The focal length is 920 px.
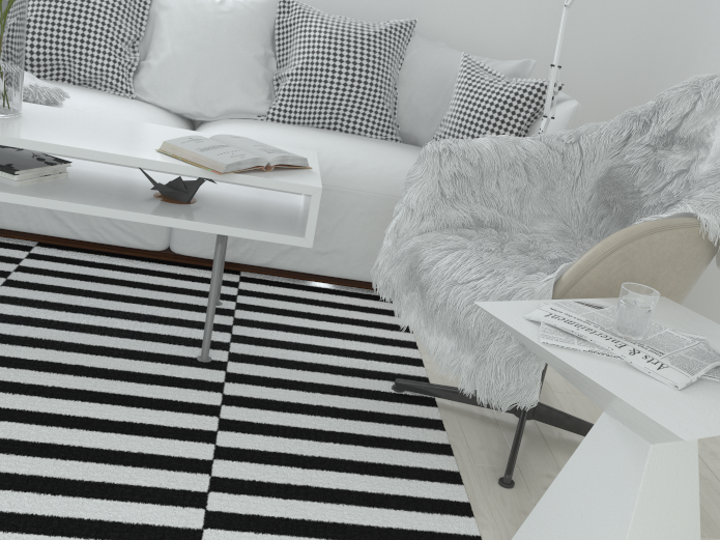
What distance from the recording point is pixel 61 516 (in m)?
1.70

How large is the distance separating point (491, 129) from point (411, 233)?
104 centimetres

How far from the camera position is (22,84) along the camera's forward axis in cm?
242

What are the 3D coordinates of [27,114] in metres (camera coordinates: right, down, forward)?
(-0.87, -0.41, 2.49)

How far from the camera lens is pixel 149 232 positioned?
303 centimetres

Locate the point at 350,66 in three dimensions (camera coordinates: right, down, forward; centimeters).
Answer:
(-3, -74, 340)

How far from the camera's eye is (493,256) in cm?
210

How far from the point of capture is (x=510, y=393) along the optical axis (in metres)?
1.95

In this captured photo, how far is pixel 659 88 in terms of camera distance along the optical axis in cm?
395

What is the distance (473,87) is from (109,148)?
144 centimetres

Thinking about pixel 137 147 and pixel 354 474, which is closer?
pixel 354 474

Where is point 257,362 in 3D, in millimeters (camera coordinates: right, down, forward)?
(-275, 249, 2490)

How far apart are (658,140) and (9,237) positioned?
2025 mm

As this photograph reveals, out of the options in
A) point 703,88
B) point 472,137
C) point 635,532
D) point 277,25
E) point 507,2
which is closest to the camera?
point 635,532

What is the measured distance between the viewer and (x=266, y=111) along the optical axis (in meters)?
3.40

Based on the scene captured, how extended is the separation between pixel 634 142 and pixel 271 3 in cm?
166

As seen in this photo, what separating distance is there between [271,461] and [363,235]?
1215mm

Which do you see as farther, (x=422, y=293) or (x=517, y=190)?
(x=517, y=190)

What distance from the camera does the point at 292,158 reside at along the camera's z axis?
2.43 meters

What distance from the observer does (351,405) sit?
234 cm

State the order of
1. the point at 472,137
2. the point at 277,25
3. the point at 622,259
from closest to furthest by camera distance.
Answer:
the point at 622,259
the point at 472,137
the point at 277,25

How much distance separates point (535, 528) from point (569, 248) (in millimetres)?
795

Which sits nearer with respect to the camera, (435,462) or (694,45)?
(435,462)
